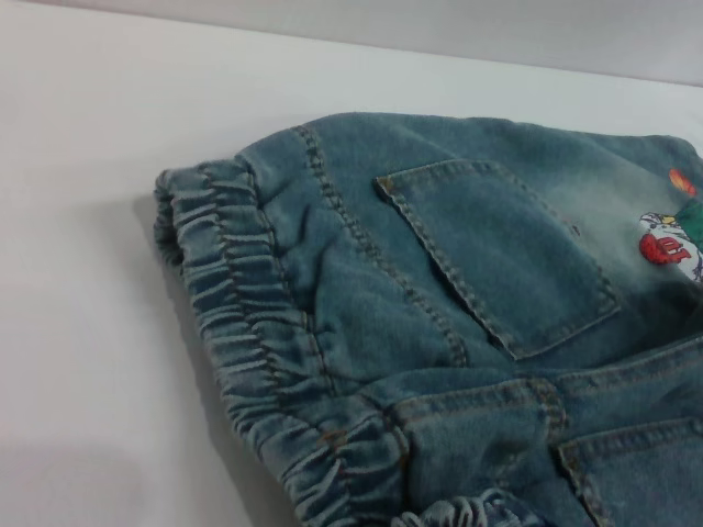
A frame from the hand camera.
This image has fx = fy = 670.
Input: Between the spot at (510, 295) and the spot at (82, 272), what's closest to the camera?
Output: the spot at (82, 272)
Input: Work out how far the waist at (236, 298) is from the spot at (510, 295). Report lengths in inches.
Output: roughly 7.1 inches
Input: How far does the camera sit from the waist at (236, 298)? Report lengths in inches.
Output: roughly 12.8 inches
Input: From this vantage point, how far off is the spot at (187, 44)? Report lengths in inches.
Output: roughly 17.4 inches
